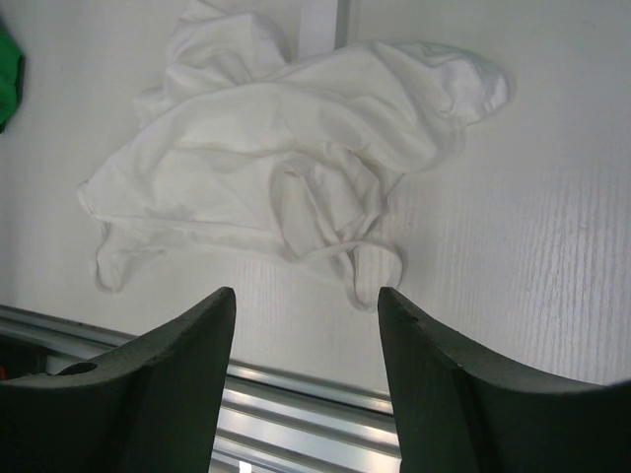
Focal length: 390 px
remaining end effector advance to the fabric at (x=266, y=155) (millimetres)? 165 mm
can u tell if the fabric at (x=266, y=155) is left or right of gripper left
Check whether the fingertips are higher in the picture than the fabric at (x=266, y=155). no
